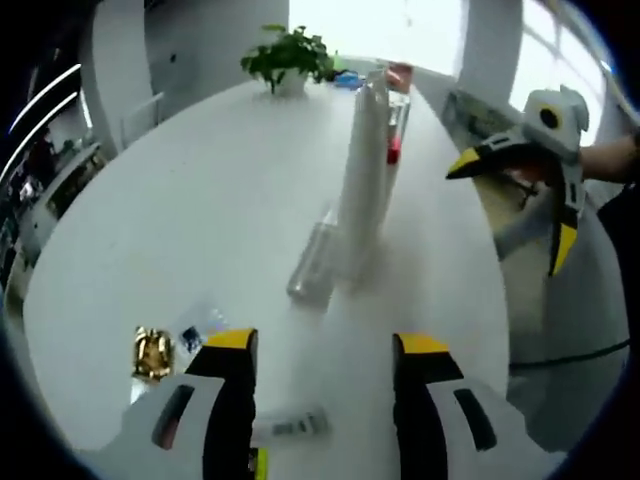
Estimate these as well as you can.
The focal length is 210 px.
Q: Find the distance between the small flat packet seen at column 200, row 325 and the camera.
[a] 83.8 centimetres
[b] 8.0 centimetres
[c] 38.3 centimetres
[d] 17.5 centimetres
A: d
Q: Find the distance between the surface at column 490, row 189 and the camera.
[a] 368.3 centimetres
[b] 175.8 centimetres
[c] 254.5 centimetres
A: b
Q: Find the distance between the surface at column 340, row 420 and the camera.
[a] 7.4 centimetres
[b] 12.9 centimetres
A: b
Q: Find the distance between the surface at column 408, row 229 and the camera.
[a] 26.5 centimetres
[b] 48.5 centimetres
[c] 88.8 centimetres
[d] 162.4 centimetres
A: a
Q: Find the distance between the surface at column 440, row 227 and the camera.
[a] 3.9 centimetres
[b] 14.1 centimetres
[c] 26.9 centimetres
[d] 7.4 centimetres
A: c
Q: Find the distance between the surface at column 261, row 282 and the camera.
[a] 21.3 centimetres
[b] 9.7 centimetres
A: a
